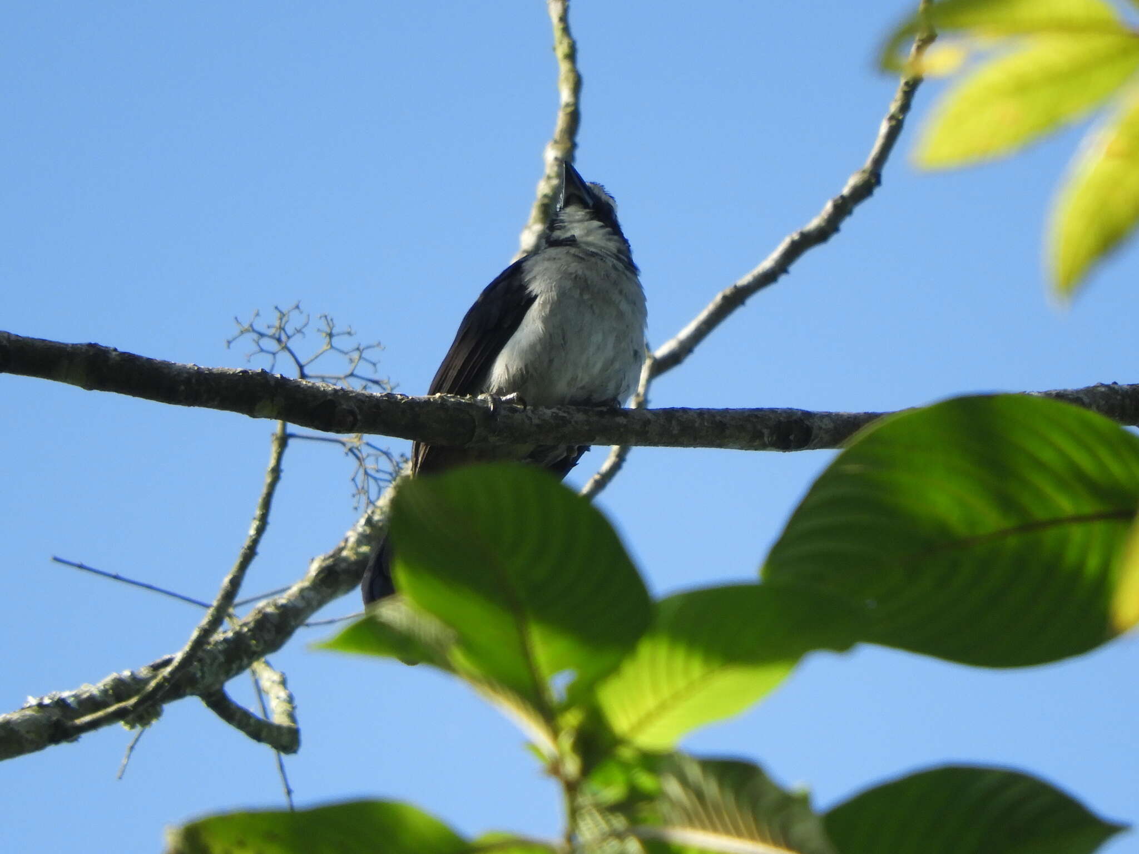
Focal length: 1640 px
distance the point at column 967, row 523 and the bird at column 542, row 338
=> Approximately 34.2 centimetres.
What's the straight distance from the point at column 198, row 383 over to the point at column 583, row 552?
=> My estimate is 17.8 centimetres.
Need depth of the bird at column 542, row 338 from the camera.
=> The camera is 61.8 centimetres from the bird at column 542, row 338.
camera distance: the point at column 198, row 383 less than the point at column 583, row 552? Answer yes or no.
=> No
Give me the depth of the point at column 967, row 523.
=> The point at column 967, row 523 sits about 28.9 centimetres away.
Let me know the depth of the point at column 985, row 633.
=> That's 28.7 centimetres.
